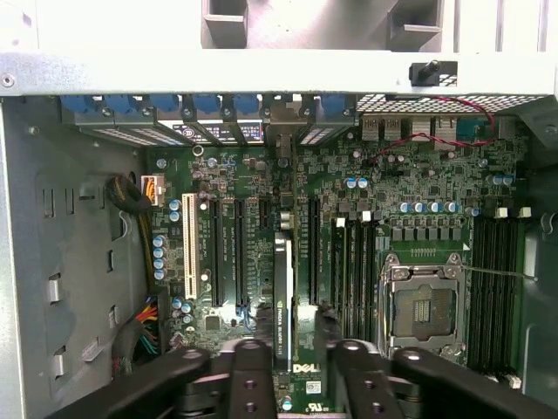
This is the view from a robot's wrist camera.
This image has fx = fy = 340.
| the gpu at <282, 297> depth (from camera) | 22.0 centimetres |
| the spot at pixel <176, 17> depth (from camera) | 29.0 centimetres |
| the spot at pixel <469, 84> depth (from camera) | 13.6 centimetres |
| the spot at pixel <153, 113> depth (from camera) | 17.4 centimetres |
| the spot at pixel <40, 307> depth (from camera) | 15.8 centimetres |
